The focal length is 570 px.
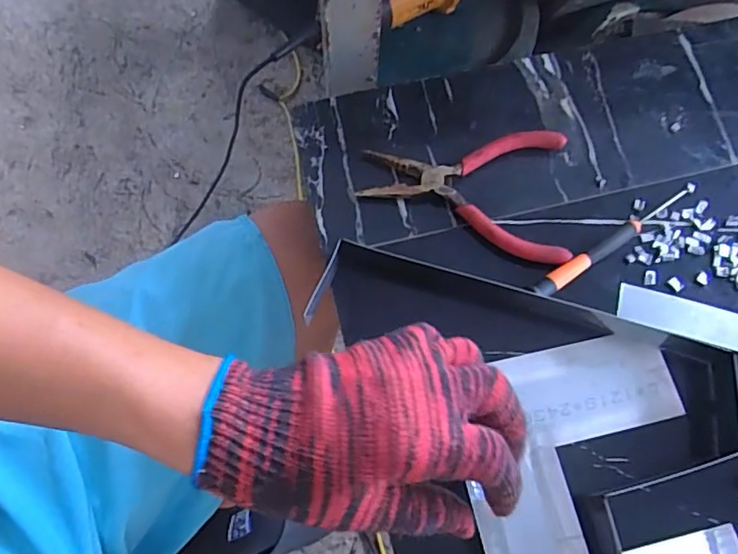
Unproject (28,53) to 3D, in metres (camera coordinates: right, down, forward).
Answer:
(-0.687, -0.450, 1.141)

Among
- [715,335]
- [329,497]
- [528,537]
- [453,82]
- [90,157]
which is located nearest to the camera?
[329,497]

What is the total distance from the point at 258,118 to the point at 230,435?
0.95 metres

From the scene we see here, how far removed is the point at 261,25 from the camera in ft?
3.95

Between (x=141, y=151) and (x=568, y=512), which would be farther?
(x=141, y=151)

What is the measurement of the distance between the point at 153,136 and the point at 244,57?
0.802 ft

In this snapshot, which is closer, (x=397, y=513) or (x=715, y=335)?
(x=397, y=513)

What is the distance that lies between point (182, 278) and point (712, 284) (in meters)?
0.38

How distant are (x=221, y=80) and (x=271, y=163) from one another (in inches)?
8.38

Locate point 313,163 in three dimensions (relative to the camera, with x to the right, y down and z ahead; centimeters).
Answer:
(-4.0, -8.2, 40.8)

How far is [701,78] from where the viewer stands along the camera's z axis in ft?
1.46

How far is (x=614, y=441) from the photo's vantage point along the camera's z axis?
0.34m

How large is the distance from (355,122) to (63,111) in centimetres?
91.5

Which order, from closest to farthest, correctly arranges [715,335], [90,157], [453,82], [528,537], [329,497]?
1. [329,497]
2. [528,537]
3. [715,335]
4. [453,82]
5. [90,157]

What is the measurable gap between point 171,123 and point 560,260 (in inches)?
36.45

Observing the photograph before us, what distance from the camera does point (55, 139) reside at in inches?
42.33

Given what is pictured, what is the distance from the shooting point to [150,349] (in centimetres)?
28.1

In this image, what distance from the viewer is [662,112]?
0.43 meters

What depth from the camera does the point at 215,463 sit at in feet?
0.84

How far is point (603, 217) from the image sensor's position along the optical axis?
0.40 meters

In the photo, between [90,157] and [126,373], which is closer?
[126,373]

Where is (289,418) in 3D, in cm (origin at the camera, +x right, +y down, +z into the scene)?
(-3.7, 6.5, 26.2)

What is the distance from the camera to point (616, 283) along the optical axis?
0.38 meters
